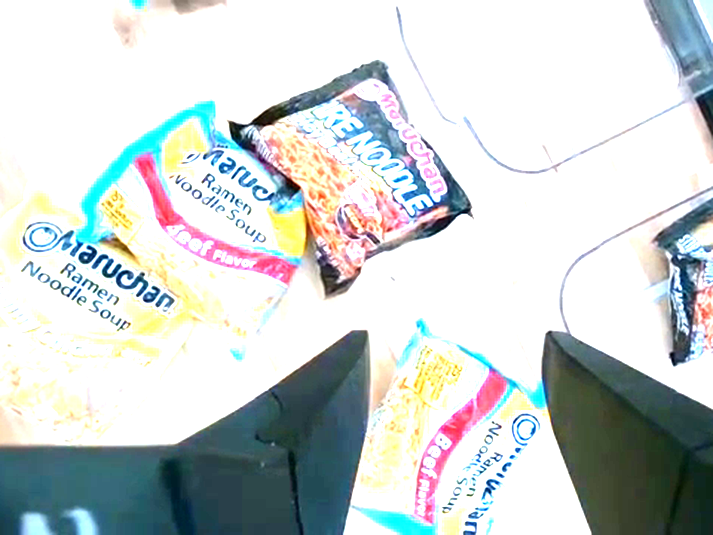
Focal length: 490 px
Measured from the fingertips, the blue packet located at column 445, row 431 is 20.7 centimetres away.
